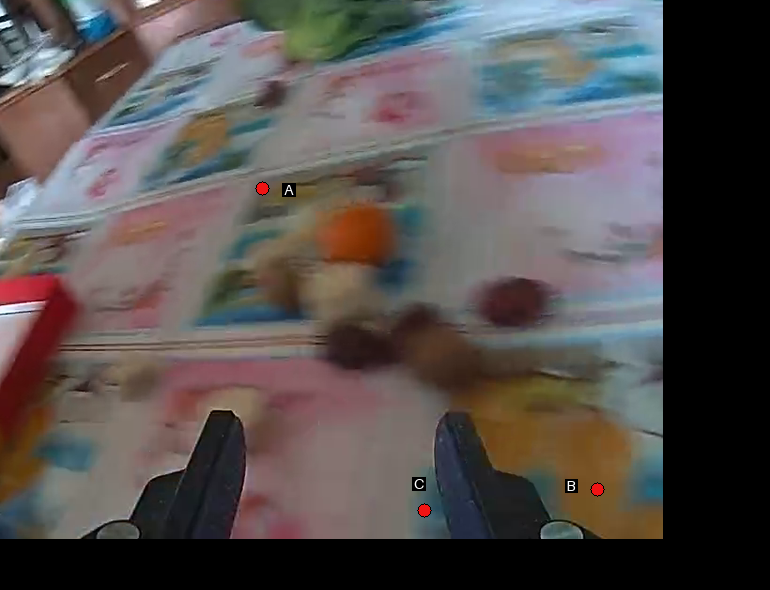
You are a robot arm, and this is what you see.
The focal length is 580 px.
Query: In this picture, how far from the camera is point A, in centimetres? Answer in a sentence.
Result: Along the camera's viewing axis, point A is 37.3 cm out.
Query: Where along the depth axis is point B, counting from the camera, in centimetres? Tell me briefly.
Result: The depth at point B is 15.7 cm.
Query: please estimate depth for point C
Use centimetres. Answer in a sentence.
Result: As far as I can tell, point C is 17.7 cm from the camera.
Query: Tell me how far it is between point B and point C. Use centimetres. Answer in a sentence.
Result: The real-world distance between point B and point C is approximately 5.7 cm.
